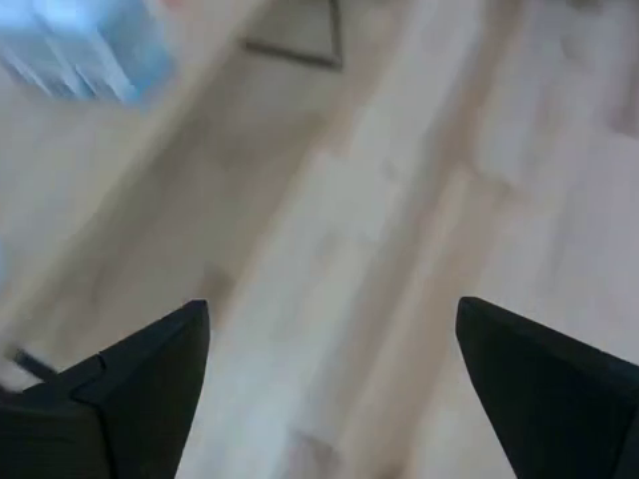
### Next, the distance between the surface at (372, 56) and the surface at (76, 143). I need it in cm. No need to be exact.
about 33 cm

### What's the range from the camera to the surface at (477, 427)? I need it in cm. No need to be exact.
about 30 cm

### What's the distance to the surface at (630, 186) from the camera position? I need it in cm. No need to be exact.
about 37 cm

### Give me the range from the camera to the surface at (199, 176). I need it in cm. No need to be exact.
about 41 cm

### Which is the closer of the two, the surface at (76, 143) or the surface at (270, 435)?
the surface at (76, 143)

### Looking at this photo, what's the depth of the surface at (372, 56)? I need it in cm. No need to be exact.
about 47 cm

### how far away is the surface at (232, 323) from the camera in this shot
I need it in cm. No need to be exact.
about 34 cm

